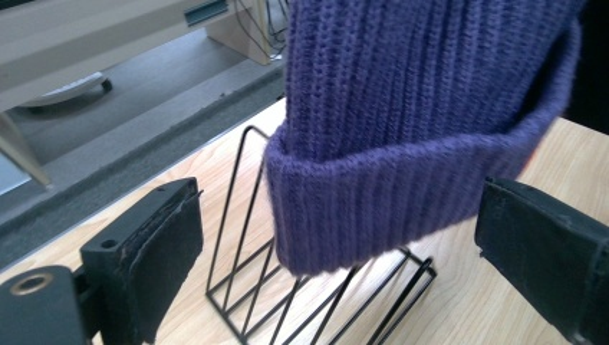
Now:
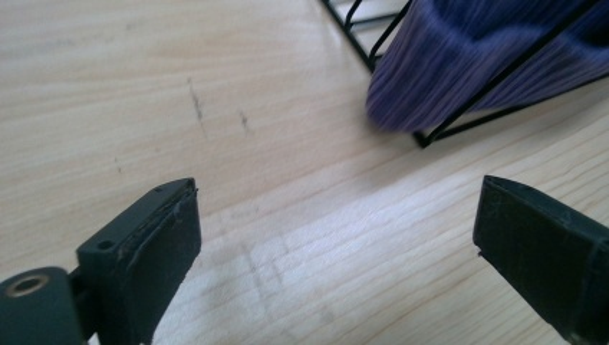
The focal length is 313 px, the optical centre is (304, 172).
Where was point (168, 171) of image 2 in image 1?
out of view
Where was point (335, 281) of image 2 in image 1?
out of view
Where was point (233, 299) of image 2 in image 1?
out of view
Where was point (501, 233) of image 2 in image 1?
on the gripper
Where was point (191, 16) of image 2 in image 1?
out of view
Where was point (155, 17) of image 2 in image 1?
out of view
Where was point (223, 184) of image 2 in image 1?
out of view
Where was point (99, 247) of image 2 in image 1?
on the gripper
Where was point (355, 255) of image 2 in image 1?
out of view
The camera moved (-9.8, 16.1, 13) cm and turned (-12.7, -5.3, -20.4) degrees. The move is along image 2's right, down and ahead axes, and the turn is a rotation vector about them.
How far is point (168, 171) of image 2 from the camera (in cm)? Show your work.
Match in image 1: out of view, so can't triangulate
Depth ≈ 15.0 cm
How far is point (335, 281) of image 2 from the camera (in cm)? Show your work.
Match in image 1: out of view, so can't triangulate
Depth ≈ 13.3 cm
